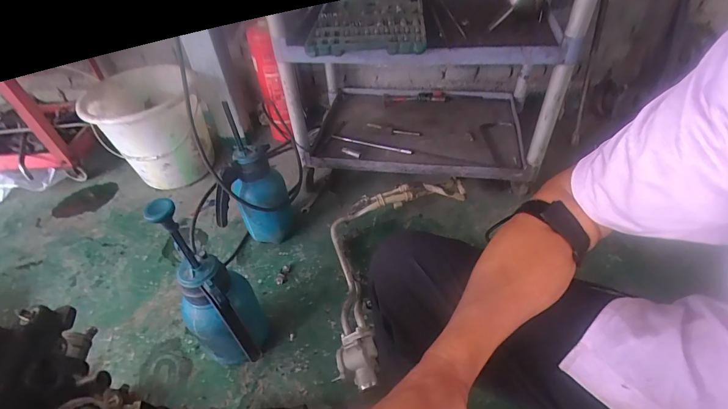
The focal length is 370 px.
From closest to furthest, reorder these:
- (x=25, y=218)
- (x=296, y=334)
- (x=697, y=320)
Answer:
(x=697, y=320)
(x=296, y=334)
(x=25, y=218)

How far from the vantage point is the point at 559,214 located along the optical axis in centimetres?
34.3

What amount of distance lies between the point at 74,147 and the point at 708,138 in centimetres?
157.0

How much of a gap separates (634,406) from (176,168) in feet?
3.809

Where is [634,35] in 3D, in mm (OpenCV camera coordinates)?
(929, -580, 1270)

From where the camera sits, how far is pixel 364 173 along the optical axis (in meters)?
1.116

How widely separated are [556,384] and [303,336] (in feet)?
1.907

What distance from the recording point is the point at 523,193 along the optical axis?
1.080 meters

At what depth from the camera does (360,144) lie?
43.44 inches

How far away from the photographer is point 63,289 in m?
0.944

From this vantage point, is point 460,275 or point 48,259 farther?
point 48,259

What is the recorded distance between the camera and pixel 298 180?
121.1 cm

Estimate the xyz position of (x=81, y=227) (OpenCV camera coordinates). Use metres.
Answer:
(-0.824, 0.067, 1.078)

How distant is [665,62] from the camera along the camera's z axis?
3.829ft

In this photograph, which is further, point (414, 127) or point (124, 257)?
point (414, 127)

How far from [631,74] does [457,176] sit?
0.732 meters

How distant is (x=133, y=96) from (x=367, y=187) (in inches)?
30.76

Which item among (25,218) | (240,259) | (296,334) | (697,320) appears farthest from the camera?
(25,218)

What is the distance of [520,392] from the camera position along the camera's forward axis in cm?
37.4

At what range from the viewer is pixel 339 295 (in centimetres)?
90.7

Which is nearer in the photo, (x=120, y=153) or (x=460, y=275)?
(x=460, y=275)

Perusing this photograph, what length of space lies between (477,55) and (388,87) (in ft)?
1.894

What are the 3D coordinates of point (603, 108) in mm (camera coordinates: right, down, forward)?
(805, -324, 1244)
